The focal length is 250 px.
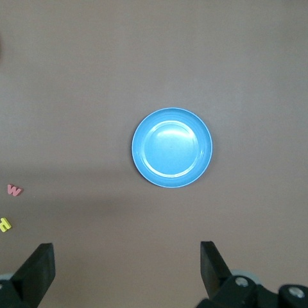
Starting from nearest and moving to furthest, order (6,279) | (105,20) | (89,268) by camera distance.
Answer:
(6,279) < (105,20) < (89,268)

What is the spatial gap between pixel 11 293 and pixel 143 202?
550 mm

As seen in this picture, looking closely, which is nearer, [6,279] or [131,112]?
[6,279]

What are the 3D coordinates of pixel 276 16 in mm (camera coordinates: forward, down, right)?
(621, -339, 303)

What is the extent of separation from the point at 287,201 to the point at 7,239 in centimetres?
74.1

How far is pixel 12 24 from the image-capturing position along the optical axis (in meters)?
0.600

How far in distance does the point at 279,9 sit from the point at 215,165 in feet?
1.357

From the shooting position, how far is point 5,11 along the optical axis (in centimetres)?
59.8

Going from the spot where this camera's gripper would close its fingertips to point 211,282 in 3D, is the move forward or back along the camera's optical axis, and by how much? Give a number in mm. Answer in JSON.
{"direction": "back", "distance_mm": 37}

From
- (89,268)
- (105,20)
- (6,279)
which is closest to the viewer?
(6,279)

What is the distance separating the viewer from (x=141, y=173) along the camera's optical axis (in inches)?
24.14

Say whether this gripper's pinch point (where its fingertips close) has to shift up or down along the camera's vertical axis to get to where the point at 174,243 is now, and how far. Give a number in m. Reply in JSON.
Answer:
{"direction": "down", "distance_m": 0.173}

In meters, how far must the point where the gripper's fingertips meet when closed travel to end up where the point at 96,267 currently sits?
0.559

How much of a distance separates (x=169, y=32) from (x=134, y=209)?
0.455 m

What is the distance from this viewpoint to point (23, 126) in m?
0.617

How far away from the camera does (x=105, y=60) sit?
0.615 meters

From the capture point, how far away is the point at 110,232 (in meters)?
0.644

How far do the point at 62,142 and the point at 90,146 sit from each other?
0.234 feet

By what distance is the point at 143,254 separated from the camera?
0.651m

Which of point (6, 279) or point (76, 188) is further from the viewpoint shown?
point (76, 188)

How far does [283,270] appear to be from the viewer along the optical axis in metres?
0.666

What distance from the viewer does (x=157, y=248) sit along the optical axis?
2.136 ft

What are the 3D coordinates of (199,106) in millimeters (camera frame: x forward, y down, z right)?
(631, -121, 115)

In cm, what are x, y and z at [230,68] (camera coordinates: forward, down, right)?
(62.7, -21.3, 19.1)

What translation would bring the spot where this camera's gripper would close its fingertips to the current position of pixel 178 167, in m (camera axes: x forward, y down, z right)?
(0.473, -0.025, 0.079)

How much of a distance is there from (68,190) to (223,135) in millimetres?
422

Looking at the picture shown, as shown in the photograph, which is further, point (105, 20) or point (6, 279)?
point (105, 20)
